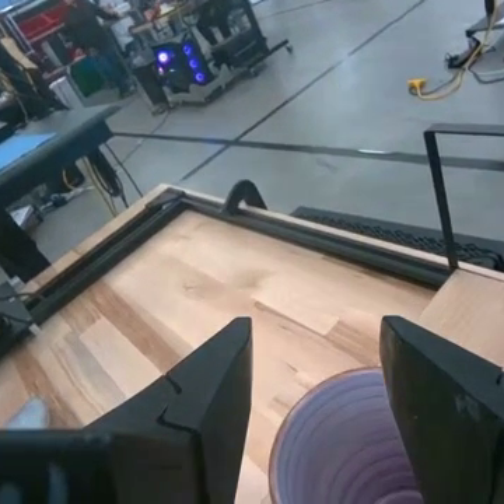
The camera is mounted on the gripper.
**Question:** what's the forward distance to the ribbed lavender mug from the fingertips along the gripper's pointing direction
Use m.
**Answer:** Approximately 0.086 metres.

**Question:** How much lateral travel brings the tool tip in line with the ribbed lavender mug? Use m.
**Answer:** Roughly 0.023 metres to the right for the ribbed lavender mug.

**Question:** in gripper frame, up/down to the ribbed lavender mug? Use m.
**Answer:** Just 0.128 metres down.

